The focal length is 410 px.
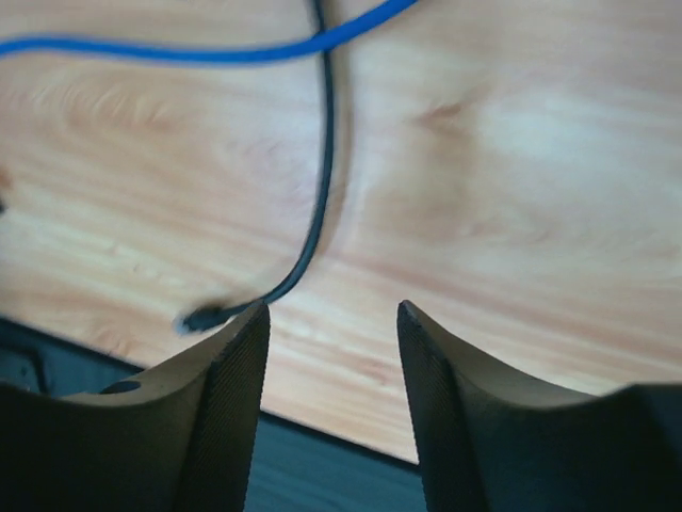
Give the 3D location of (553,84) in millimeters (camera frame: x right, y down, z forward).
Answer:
(82, -64, 155)

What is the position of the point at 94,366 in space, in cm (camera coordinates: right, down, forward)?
(-17.9, 8.3, 30.3)

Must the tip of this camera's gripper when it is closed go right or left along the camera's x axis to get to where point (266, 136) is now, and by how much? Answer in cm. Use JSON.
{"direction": "left", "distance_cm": 3.2}

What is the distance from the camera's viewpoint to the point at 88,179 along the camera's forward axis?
233mm

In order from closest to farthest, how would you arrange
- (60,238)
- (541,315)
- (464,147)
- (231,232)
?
(464,147), (541,315), (231,232), (60,238)

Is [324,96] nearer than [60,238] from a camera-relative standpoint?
Yes

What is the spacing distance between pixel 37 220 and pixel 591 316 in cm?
31.9

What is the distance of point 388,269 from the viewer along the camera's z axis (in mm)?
207

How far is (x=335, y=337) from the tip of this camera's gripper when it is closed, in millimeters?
89

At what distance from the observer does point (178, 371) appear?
83mm

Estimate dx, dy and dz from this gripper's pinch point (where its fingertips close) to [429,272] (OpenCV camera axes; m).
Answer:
(0.047, -0.011, 0.052)

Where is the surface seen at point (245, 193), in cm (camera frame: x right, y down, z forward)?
(-4.6, -3.1, 21.0)

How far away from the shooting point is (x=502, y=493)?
0.061 metres

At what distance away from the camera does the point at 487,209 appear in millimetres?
181

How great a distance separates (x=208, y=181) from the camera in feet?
0.699

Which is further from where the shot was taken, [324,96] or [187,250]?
[187,250]

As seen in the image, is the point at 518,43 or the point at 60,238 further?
the point at 60,238

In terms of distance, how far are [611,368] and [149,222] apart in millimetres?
253

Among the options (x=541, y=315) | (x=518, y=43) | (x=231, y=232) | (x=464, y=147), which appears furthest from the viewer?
(x=231, y=232)

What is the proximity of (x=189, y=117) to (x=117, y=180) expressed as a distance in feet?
0.205

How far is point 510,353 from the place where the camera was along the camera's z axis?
20.8cm

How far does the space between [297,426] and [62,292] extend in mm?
185

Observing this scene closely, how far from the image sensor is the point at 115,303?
27.1cm

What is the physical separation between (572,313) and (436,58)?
12.9cm

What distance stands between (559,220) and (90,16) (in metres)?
0.233

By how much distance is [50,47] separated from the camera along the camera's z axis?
0.670 ft

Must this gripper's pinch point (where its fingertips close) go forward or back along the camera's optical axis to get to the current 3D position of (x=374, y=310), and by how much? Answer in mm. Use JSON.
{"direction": "forward", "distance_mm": 70}
